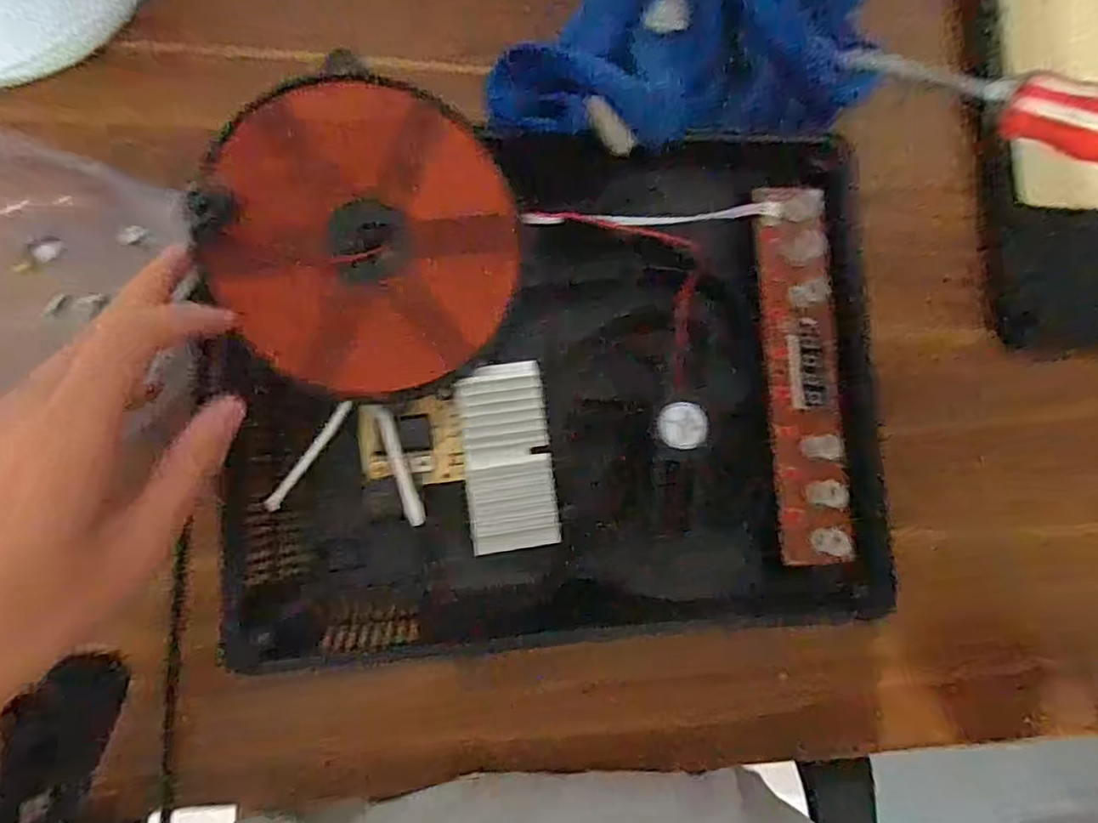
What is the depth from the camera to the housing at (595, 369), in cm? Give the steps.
Edge pixels: (199, 395), (875, 395)
Real size across the view ≈ 36.3 cm
Size in the image = 875 - 199 = 676 px
Focal length ≈ 640 px
Distance from the camera = focal length · real size / size in the image = 640 · 36.3 / 676 = 34.4 cm
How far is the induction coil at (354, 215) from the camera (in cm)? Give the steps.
Edge pixels: (190, 235), (520, 235)
Real size across the view ≈ 16.7 cm
Size in the image = 520 - 190 = 330 px
Distance from the camera = focal length · real size / size in the image = 640 · 16.7 / 330 = 32.4 cm
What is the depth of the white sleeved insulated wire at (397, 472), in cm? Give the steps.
Edge pixels: (380, 405), (419, 526)
Real size across the view ≈ 6.4 cm
Size in the image = √((419 - 380)² + (526 - 405)²) = 127 px
Distance from the camera = focal length · real size / size in the image = 640 · 6.4 / 127 = 32.3 cm
